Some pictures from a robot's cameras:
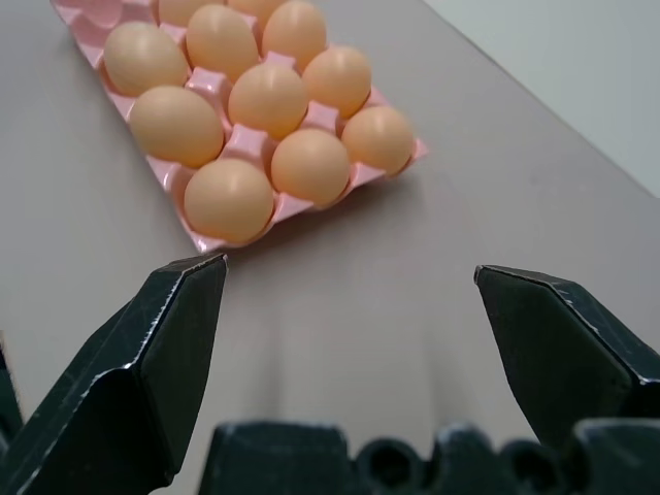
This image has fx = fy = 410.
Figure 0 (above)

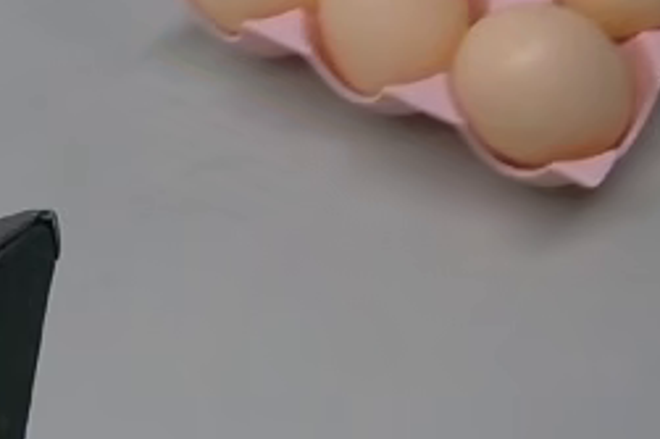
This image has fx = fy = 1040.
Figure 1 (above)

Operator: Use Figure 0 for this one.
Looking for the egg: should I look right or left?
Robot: Left
